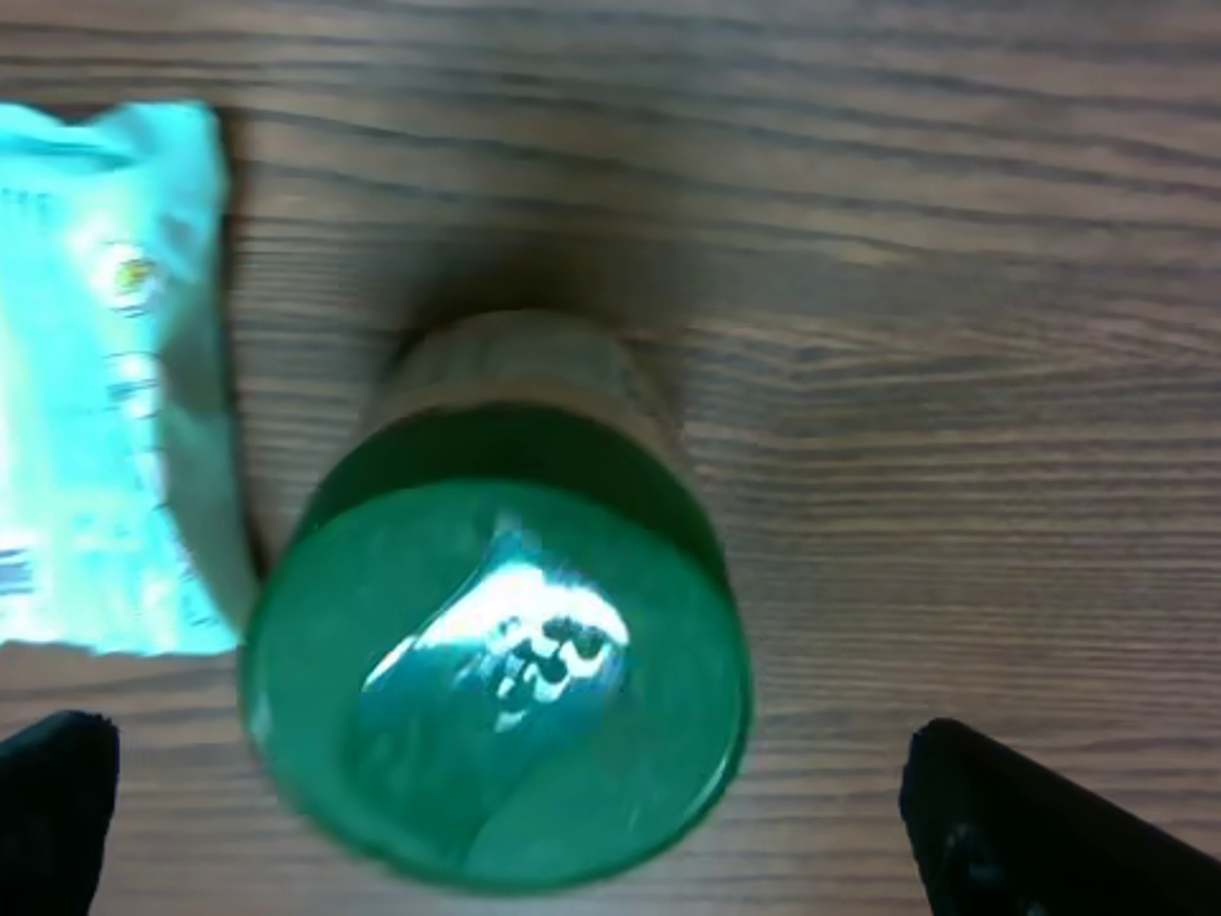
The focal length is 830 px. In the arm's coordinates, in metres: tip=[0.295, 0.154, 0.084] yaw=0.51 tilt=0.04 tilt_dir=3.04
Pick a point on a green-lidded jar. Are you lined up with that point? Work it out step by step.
Green-lidded jar: at (499, 675)
Spot straight below the gripper: (514, 726)
Gap right in the image ≈ -0.001 m
Gap up in the image ≈ 0.006 m
Image right, in the arm's axes = (cos(yaw), sin(yaw)) = (cos(0.51), sin(0.51)) = (0.873, 0.488)
Image up, in the arm's axes = (-sin(yaw), cos(yaw)) = (-0.488, 0.873)
Move = gap right × image right + gap up × image up = -0.001 × (0.873, 0.488) + 0.006 × (-0.488, 0.873) = (-0.004, 0.005) m
Target = tip + move = (0.295, 0.154) + (-0.004, 0.005) = (0.291, 0.159) m
Length of the move = √((-0.004)² + 0.005²) = 0.006 m
Lined up (within 0.02 m)? 0.006 < 0.02, so yes
